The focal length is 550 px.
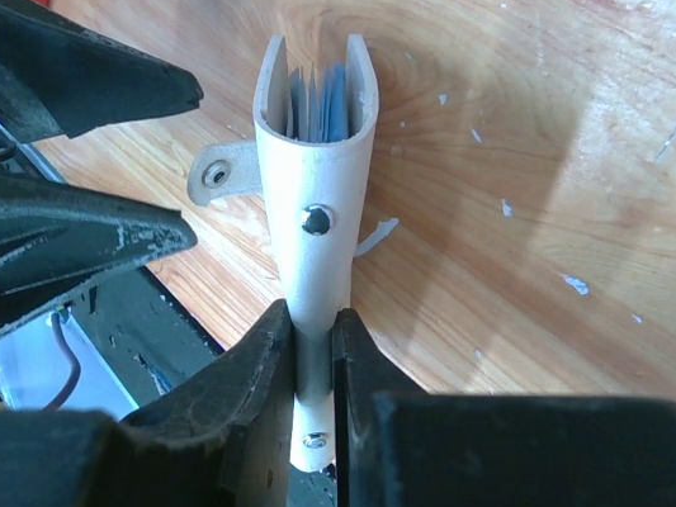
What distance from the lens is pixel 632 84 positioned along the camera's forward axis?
115 millimetres

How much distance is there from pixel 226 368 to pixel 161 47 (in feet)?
0.651

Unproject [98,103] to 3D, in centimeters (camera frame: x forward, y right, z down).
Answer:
(19.7, -8.7, -5.5)

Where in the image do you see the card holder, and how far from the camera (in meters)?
[318,194], 0.106 meters

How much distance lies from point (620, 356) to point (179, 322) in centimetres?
24.3

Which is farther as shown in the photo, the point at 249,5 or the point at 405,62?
the point at 249,5

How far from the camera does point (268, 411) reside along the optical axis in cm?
9.1

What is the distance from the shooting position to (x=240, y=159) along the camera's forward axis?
146 millimetres

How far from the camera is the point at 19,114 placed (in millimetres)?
197

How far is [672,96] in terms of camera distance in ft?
0.363

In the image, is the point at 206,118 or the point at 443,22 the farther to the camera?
the point at 206,118

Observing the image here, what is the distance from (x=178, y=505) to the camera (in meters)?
0.052

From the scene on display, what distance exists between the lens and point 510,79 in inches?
5.28

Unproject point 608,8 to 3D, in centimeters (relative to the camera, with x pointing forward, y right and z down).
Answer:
(11.5, 5.8, -5.2)

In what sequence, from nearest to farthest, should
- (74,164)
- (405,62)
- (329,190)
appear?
(329,190) < (405,62) < (74,164)

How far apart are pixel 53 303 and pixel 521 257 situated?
13.8 centimetres

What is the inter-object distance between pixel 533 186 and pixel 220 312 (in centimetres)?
18.2

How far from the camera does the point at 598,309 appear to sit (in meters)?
0.135
